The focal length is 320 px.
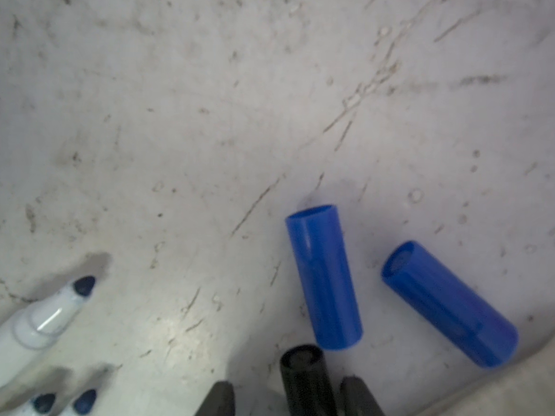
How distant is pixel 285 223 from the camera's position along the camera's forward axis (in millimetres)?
85

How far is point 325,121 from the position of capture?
0.087m

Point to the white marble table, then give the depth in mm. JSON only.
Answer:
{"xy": [178, 85], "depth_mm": 89}

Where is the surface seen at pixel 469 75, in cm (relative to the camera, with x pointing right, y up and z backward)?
(5.0, 3.2, -8.3)

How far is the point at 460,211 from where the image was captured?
0.087 metres

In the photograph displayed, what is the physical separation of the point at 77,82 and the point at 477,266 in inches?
4.79

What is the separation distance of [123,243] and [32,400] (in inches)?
2.03

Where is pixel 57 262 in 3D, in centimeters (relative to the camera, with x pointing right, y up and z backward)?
(-6.6, -1.5, -9.7)

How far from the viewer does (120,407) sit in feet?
0.333

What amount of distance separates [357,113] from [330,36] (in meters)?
0.020

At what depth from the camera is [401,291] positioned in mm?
83

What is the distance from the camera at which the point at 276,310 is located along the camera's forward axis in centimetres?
9.4

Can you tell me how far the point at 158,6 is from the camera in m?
0.087

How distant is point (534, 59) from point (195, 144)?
0.092m

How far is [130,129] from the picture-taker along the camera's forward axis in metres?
0.091
